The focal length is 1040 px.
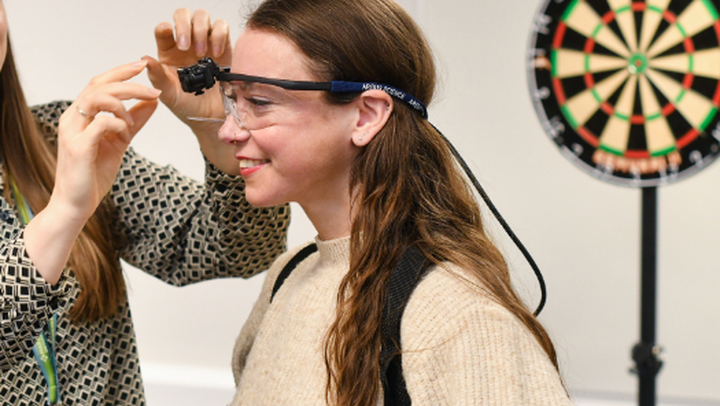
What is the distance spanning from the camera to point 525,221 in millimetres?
2489

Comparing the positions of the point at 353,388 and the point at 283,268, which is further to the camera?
the point at 283,268

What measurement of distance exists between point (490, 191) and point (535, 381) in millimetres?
1473

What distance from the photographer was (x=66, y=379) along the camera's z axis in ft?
4.69

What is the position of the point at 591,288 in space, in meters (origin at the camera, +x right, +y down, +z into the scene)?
(0.53, 0.20, 2.45)

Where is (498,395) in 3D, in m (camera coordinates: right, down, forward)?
(0.14, 0.19, 1.03)

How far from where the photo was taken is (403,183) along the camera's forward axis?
122cm

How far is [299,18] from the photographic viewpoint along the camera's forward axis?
1.24m

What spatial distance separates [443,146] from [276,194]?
0.21 m

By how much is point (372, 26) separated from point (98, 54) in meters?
1.90

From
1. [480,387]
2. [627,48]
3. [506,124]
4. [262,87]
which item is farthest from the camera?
[506,124]

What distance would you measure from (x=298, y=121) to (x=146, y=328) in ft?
6.14

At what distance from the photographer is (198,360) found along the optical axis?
291 cm

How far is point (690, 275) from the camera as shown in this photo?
2.38 metres

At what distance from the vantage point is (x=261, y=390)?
1.26m

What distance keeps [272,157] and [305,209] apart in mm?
94

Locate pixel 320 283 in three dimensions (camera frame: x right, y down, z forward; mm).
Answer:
(-49, 98, 1273)

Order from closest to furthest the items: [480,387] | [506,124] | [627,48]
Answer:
[480,387], [627,48], [506,124]

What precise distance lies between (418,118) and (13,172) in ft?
2.09

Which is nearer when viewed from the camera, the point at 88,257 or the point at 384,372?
the point at 384,372

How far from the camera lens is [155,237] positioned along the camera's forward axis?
1.59 meters

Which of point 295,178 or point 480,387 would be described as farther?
point 295,178

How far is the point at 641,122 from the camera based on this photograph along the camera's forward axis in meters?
2.07
